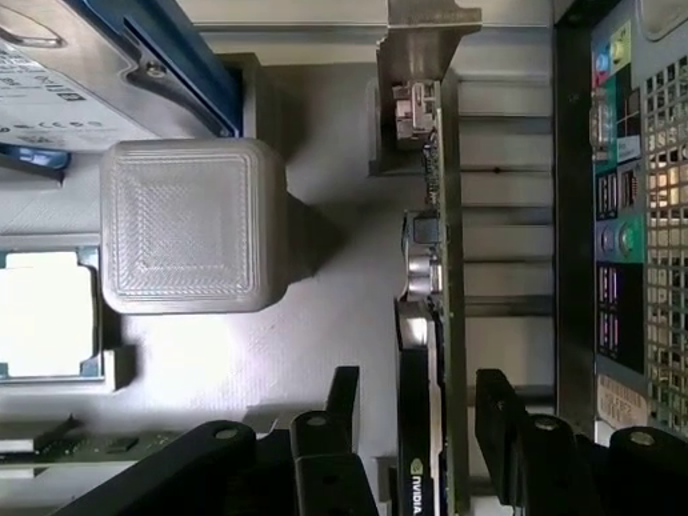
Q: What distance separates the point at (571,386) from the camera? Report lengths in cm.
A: 21.0 cm.
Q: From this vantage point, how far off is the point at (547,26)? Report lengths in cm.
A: 22.2 cm.
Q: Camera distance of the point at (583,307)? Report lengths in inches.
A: 8.2 in.
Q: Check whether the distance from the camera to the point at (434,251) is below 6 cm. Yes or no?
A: No.
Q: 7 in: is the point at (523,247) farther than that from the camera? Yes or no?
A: Yes.
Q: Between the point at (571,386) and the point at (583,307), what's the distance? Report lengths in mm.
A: 33 mm.
